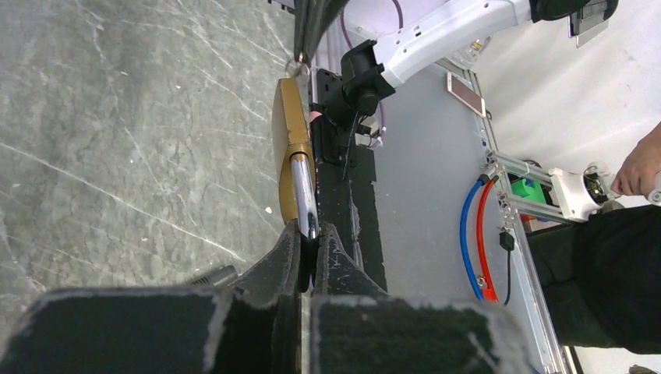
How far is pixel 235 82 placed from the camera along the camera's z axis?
1.756 feet

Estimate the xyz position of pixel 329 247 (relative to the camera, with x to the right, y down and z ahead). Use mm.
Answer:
(0, 19, 108)

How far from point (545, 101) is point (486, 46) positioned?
2.796 feet

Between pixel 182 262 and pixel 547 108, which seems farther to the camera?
pixel 547 108

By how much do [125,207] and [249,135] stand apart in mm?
198

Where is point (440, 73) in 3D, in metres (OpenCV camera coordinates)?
(0.295, -0.309, 0.897)

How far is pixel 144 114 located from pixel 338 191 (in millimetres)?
301

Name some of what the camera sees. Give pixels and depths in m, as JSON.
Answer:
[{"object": "shackle", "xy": [305, 195], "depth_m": 0.132}]

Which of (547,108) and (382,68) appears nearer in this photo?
(382,68)

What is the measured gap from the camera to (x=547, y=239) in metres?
1.001

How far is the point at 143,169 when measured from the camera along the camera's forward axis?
411mm

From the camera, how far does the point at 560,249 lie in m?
0.964

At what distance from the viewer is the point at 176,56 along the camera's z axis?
1.628 ft

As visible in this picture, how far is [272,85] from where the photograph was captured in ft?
1.881

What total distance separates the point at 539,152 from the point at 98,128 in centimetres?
221.4

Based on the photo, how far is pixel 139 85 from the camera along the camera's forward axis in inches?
17.71

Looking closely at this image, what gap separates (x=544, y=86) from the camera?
1466 mm

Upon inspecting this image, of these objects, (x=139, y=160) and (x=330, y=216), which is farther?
(x=330, y=216)
